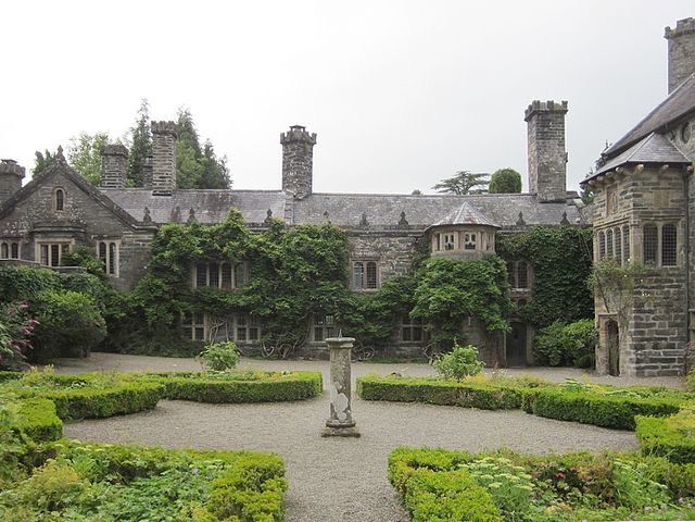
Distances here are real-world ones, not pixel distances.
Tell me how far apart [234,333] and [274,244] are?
423 cm

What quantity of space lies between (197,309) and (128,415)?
14.8 m

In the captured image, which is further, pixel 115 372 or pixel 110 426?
pixel 115 372

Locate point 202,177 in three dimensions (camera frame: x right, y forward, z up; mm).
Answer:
(-11608, 53906, 6652)

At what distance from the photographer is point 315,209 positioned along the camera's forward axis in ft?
104

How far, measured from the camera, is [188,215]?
30672 mm

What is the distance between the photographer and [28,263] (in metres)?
23.0

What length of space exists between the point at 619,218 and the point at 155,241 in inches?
712

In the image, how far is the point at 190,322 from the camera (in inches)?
1137

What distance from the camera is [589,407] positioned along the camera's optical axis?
13289mm

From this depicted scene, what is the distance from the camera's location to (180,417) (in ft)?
45.1

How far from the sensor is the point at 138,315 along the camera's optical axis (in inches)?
1093

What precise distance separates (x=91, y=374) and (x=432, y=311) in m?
13.9

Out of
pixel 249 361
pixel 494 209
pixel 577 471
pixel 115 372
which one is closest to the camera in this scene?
pixel 577 471

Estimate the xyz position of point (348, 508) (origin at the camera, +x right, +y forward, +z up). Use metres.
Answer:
(0.01, 7.73, -2.84)

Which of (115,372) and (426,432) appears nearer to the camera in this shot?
(426,432)

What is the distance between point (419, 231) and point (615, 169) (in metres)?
9.81

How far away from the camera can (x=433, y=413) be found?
47.8 feet

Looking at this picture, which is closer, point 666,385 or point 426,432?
point 426,432

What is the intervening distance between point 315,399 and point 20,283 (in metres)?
10.7

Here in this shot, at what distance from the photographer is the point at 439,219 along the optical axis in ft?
102

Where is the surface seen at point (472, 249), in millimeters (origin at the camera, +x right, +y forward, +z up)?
(5147, 27625, 468)

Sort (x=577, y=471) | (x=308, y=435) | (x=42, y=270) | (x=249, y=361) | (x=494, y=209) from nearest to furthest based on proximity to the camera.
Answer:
(x=577, y=471) → (x=308, y=435) → (x=42, y=270) → (x=249, y=361) → (x=494, y=209)
